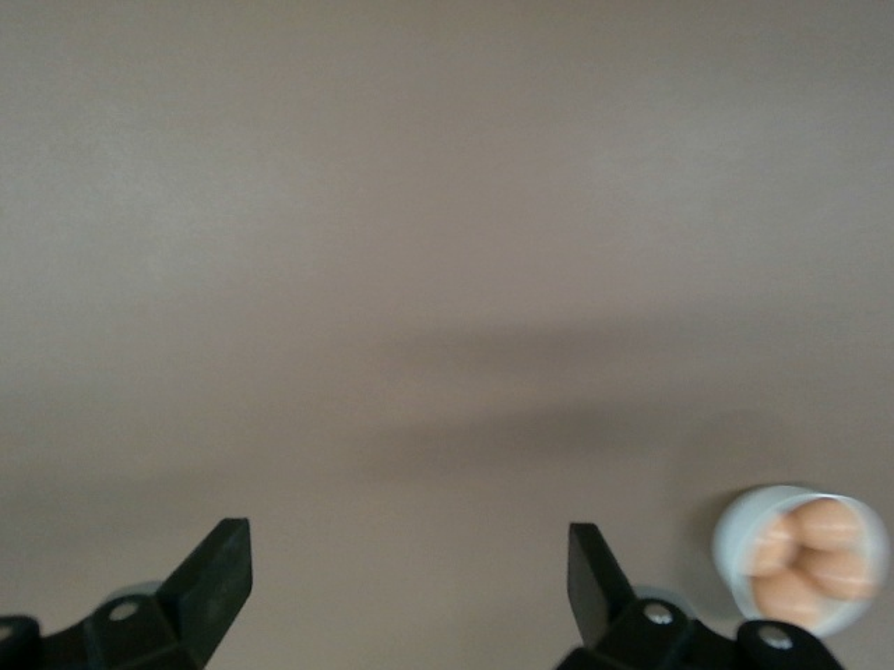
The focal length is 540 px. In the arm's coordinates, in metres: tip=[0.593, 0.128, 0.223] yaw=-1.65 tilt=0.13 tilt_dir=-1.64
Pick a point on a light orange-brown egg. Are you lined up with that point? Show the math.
Light orange-brown egg: at (787, 596)
Going straight down, the gripper lands at: (390, 384)
Gap right in the image ≈ 0.297 m
Gap up in the image ≈ -0.171 m
Image right, in the arm's axes = (cos(yaw), sin(yaw)) = (cos(-1.65), sin(-1.65)) = (-0.079, -0.997)
Image up, in the arm's axes = (-sin(yaw), cos(yaw)) = (0.997, -0.079)
Move = gap right × image right + gap up × image up = 0.297 × (-0.079, -0.997) + (-0.171) × (0.997, -0.079) = (-0.194, -0.283) m
Target = tip + move = (0.593, 0.128) + (-0.194, -0.283) = (0.399, -0.155) m
Length of the move = √((-0.194)² + (-0.283)²) = 0.343 m
Lined up (within 0.02 m)? 0.343 ≥ 0.02, so no
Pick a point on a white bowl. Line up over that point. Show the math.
White bowl: at (746, 517)
Going straight down, the gripper lands at: (390, 384)
Gap right in the image ≈ 0.275 m
Gap up in the image ≈ -0.115 m
Image right, in the arm's axes = (cos(yaw), sin(yaw)) = (cos(-1.65), sin(-1.65)) = (-0.079, -0.997)
Image up, in the arm's axes = (-sin(yaw), cos(yaw)) = (0.997, -0.079)
Move = gap right × image right + gap up × image up = 0.275 × (-0.079, -0.997) + (-0.115) × (0.997, -0.079) = (-0.136, -0.265) m
Target = tip + move = (0.593, 0.128) + (-0.136, -0.265) = (0.457, -0.137) m
Length of the move = √((-0.136)² + (-0.265)²) = 0.298 m
Already lined up (within 0.02 m)? 0.298 ≥ 0.02, so no
